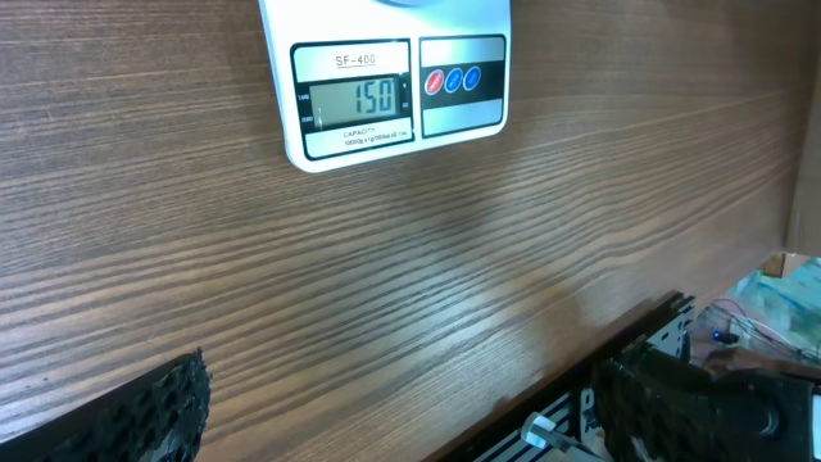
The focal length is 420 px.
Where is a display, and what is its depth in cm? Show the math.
Position in the image: (349, 102)
Edge pixels: (351, 81), (355, 119)
Apparent span = √((355 − 351)² + (119 − 81)²) = 38 px
Physical span ≈ 1.9 cm
Distance = focal length × physical span ÷ apparent span = 420 × 1.9 ÷ 38 = 21.0 cm
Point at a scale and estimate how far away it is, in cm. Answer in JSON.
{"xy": [391, 68], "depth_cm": 21.9}
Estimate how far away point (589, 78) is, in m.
0.345
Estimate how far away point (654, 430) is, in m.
0.079
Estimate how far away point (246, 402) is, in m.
0.233
